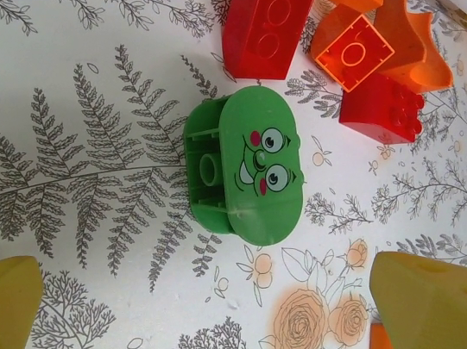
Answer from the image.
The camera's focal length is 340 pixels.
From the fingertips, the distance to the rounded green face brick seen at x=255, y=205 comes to 0.042 m.
